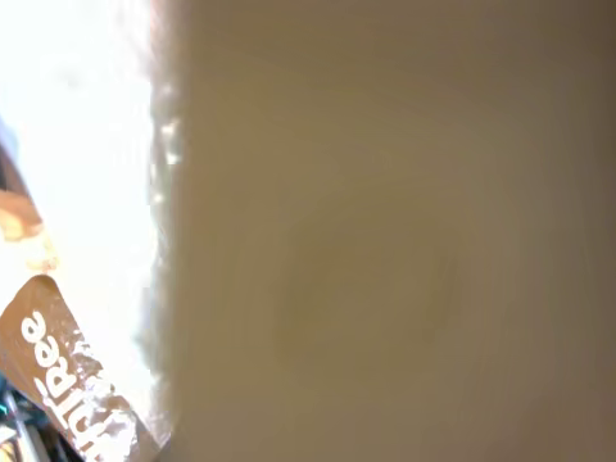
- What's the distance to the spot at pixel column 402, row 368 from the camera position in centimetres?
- 6.9 centimeters
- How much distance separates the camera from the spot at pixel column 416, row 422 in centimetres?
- 7.0 centimeters
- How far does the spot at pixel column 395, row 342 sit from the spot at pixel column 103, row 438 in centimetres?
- 6.5 centimeters
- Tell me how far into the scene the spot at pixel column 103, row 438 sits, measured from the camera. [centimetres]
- 8.4 centimeters
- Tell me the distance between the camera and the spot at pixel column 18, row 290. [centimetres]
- 8.7 centimeters
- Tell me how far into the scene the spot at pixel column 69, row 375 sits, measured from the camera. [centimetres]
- 8.5 centimeters
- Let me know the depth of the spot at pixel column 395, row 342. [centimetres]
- 6.9 centimeters
